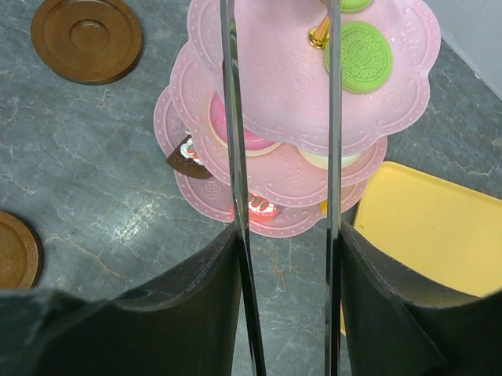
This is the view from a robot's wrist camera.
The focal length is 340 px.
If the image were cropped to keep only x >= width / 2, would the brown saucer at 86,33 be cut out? yes
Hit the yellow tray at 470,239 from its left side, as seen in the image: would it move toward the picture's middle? no
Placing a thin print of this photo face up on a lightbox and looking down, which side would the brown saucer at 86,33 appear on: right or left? left
